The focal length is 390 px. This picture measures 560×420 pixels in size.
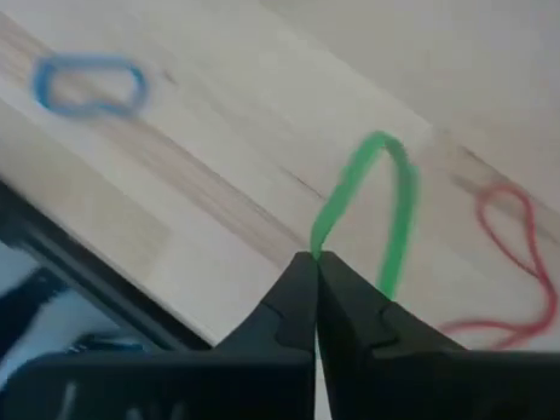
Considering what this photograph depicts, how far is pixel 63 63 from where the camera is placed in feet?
0.800

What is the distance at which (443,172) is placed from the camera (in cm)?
21.6

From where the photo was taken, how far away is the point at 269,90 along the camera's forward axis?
225mm

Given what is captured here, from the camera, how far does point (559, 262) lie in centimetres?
21.1

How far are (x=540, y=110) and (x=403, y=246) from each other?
0.325 ft

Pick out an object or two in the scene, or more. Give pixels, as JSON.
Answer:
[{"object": "green band", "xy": [368, 203]}, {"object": "red band", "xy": [514, 264]}]

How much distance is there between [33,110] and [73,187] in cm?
5.5

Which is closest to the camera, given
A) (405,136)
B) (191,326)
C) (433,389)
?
(433,389)

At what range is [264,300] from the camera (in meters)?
0.074

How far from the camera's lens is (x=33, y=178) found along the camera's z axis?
259 millimetres

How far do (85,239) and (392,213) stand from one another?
19.6 centimetres

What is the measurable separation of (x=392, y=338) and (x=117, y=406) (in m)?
0.042

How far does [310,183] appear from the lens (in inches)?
9.02

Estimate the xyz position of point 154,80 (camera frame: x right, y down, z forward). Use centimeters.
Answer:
(-7.5, -7.8, 23.6)

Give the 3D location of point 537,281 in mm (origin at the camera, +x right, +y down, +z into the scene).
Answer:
(141, 39, 214)

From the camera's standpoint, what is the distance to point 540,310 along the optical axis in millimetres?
216

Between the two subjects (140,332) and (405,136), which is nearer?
(405,136)

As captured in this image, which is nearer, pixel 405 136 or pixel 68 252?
pixel 405 136
